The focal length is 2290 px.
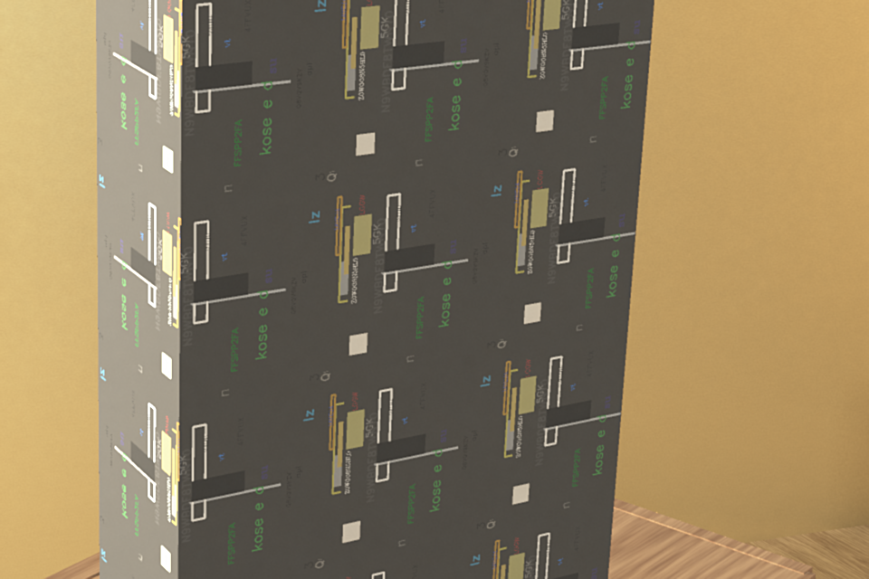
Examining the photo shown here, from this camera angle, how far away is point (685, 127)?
13.094 feet

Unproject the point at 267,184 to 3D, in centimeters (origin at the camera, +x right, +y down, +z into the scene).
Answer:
(-5.1, -3.2, 69.3)

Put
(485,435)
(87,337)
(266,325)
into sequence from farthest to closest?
1. (87,337)
2. (485,435)
3. (266,325)

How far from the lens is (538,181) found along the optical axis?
29.38 inches

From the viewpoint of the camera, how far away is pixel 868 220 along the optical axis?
165.67 inches

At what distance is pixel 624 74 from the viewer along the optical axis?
750 millimetres

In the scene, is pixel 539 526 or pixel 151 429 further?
pixel 539 526

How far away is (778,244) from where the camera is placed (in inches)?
163.43

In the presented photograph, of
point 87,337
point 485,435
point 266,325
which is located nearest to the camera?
point 266,325

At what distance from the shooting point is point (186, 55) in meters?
0.66

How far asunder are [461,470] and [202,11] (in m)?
0.19

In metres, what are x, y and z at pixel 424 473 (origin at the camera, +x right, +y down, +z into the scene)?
(-0.003, 0.061, 0.761)

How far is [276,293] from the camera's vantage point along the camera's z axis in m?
0.71

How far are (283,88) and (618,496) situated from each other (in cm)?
357.2

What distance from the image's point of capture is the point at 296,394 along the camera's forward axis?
72.4 cm

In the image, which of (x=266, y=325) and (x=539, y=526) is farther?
(x=539, y=526)

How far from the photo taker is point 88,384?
3.73m

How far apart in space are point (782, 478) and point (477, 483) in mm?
3634

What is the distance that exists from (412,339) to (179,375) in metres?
0.08

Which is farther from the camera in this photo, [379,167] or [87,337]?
[87,337]

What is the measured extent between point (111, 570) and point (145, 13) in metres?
0.20

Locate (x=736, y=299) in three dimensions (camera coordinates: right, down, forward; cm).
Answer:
(54.9, 1.9, 415.8)

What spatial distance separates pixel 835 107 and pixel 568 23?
135.36 inches
